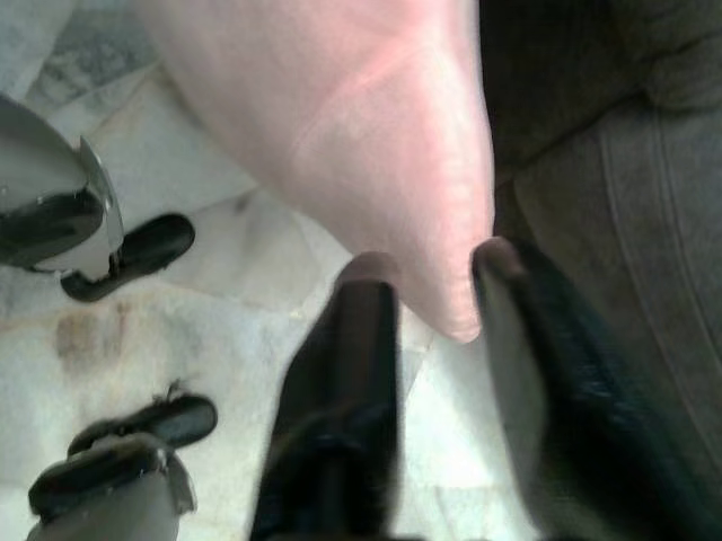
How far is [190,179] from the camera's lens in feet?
2.19

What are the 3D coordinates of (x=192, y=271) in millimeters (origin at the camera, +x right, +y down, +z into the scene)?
(-245, 11, 662)

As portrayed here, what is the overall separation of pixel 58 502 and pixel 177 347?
0.36m

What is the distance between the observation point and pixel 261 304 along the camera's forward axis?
66.5cm

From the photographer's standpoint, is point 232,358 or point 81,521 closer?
point 81,521

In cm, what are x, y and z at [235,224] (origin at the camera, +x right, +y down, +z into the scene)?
(-18.6, -5.7, 67.2)

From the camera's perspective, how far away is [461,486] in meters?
0.71

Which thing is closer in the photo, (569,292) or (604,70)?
(569,292)

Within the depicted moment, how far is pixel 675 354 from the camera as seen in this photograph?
39.2 cm

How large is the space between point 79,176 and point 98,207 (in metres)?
0.03

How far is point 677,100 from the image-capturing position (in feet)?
0.99

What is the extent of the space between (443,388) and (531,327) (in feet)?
2.24

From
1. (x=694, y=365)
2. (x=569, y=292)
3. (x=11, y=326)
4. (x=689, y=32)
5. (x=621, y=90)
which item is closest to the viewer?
(x=569, y=292)

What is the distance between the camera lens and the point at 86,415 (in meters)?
0.64

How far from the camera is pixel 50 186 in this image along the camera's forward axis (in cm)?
29.7

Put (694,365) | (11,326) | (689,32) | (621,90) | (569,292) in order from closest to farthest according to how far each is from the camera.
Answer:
(569,292)
(689,32)
(621,90)
(694,365)
(11,326)

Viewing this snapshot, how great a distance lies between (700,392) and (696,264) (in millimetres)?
120

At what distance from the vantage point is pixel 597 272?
0.42 meters

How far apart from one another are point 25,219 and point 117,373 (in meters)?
0.42

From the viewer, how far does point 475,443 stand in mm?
716

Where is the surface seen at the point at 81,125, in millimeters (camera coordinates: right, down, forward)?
(-402, -198, 656)

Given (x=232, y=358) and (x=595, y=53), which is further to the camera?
(x=232, y=358)

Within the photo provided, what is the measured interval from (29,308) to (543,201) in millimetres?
689
